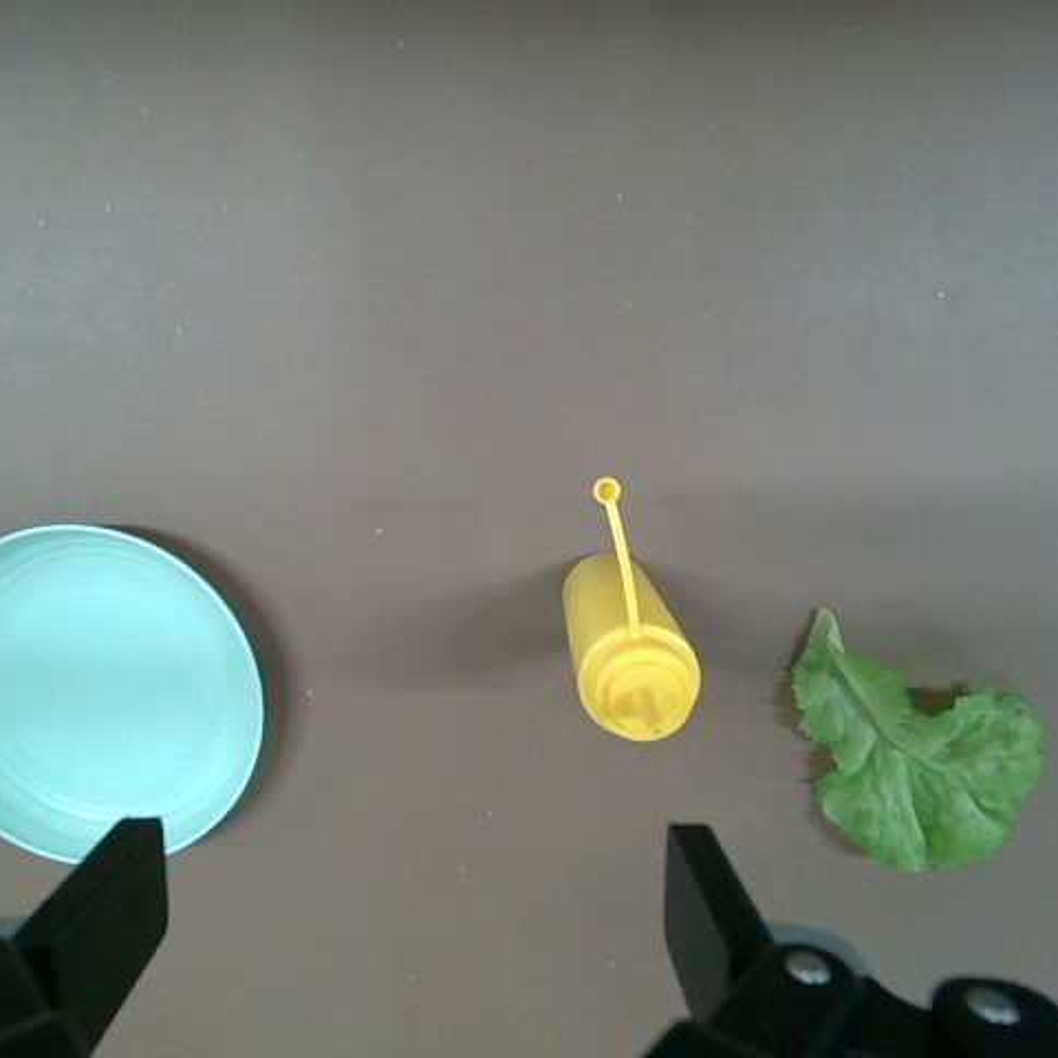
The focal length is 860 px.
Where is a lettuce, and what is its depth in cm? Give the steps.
Position in the image: (915, 761)
Endpoints: (796, 708), (1018, 811)
Size in pixels = sqrt((1018 - 796)^2 + (811 - 708)^2) = 245 px
Actual size: about 13.9 cm
Depth = focal length * actual size / size in pixels = 860 * 13.9 / 245 = 48.8 cm
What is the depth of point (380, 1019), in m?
0.522
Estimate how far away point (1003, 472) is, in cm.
44.7
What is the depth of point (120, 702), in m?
0.486
